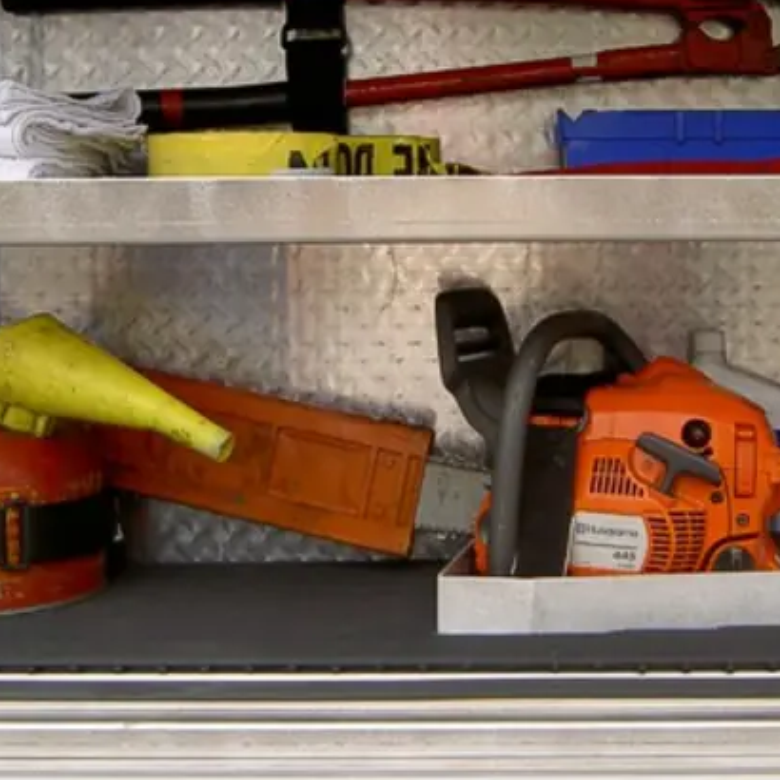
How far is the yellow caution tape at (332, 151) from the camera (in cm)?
158.1
